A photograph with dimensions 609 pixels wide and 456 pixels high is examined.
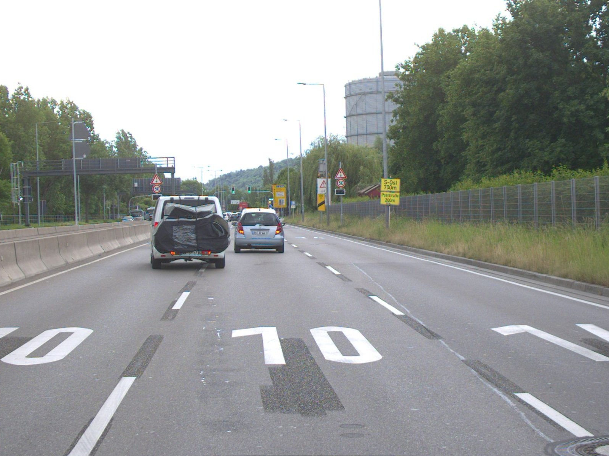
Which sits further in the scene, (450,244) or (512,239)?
(450,244)

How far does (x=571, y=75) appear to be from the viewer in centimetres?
6801

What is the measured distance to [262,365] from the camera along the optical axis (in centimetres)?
1263

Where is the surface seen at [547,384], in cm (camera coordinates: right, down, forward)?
(209, 134, 1123)

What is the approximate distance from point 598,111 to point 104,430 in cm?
5701

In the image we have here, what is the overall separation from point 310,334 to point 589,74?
52.2 meters

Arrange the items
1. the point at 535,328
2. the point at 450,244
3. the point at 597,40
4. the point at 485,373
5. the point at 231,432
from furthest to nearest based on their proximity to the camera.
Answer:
1. the point at 597,40
2. the point at 450,244
3. the point at 535,328
4. the point at 485,373
5. the point at 231,432

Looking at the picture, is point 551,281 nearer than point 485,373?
No

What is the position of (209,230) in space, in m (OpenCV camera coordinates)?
(-2.26, 0.06, 30.93)

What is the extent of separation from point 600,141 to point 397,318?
49.3m

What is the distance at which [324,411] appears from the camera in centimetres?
983

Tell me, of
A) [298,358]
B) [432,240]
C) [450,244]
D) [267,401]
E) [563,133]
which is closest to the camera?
[267,401]

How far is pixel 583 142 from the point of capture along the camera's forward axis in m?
66.6

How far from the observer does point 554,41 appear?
6686 cm

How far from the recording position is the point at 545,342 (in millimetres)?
14881

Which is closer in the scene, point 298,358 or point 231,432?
point 231,432

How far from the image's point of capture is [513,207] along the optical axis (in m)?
47.1

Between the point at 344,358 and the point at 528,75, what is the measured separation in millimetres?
57995

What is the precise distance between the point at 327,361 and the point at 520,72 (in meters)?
58.3

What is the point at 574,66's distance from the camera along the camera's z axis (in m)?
67.4

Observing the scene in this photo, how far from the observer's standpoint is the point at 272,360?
42.6ft

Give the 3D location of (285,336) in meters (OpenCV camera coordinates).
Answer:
(-0.22, 1.29, 15.63)

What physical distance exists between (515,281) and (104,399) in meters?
17.8
